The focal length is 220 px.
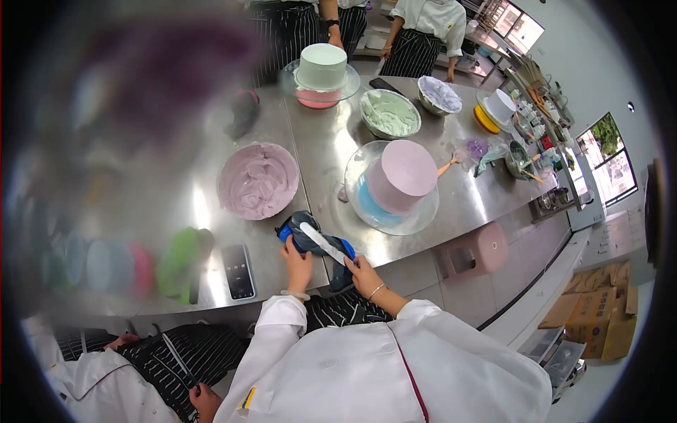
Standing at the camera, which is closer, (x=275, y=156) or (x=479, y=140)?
(x=275, y=156)

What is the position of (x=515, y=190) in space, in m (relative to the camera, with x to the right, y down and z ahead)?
(1.000, -0.126, 0.857)

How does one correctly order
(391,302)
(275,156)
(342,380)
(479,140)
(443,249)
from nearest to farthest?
(342,380) < (391,302) < (275,156) < (479,140) < (443,249)

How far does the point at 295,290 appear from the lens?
0.467 meters

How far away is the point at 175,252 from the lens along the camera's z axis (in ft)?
1.745

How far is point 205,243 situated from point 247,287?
183 mm

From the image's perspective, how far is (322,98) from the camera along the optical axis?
2.187ft

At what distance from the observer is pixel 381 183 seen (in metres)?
0.578

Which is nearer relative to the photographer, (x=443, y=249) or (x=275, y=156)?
(x=275, y=156)

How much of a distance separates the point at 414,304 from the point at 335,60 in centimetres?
74.8

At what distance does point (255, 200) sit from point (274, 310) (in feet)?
1.095

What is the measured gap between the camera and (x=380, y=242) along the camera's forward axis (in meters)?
0.640

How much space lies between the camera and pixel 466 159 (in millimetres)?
788

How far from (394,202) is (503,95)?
0.972 meters

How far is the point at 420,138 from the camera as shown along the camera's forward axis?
2.633ft

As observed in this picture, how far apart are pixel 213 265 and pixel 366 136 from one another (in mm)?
695

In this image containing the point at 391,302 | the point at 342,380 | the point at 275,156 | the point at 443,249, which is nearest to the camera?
the point at 342,380

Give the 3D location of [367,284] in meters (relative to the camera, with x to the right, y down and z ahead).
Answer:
(0.089, 0.177, 0.520)

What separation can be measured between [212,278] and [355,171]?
0.510 m

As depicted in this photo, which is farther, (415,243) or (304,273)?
(415,243)

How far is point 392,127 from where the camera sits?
764 millimetres

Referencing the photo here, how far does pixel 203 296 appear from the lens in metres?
0.510

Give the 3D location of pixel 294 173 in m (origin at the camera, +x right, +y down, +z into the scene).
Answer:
(-0.104, -0.110, 0.576)
